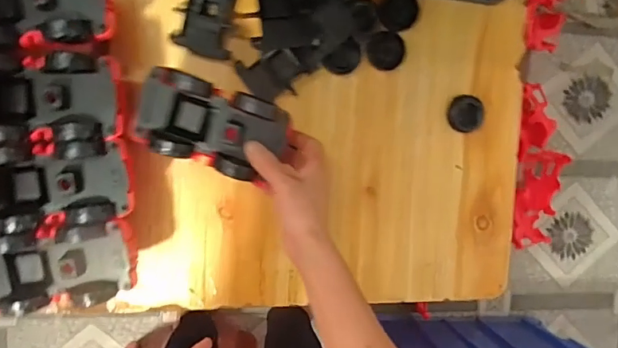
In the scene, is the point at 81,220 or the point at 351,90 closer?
the point at 81,220

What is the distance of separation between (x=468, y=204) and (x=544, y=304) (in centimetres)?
79.6

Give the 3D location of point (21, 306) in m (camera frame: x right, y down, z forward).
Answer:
(-0.287, 0.133, 0.482)

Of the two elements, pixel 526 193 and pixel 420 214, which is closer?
pixel 420 214

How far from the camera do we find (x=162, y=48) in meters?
0.567

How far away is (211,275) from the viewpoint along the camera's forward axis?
0.594m

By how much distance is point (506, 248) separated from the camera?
0.628 m

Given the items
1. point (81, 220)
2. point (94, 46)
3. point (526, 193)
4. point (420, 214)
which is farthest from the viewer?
point (526, 193)

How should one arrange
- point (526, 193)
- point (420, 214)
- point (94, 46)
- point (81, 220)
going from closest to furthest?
1. point (81, 220)
2. point (94, 46)
3. point (420, 214)
4. point (526, 193)

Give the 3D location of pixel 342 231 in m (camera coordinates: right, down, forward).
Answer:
(0.044, 0.074, 0.605)

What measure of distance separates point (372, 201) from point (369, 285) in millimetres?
112

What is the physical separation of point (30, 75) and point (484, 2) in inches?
20.11

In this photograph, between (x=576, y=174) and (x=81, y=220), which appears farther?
(x=576, y=174)

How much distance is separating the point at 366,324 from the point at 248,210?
0.247 m

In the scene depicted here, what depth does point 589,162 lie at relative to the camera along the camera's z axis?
123.7cm

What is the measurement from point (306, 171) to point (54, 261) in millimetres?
270

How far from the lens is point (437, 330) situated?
3.695 feet

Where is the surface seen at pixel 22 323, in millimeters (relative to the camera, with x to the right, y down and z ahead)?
(-652, 343, 1099)

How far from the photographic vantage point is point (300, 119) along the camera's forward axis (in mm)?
592

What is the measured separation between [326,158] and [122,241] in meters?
0.256

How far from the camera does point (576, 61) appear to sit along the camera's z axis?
3.811 ft

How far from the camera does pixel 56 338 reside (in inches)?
43.66

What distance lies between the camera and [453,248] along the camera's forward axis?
625 mm
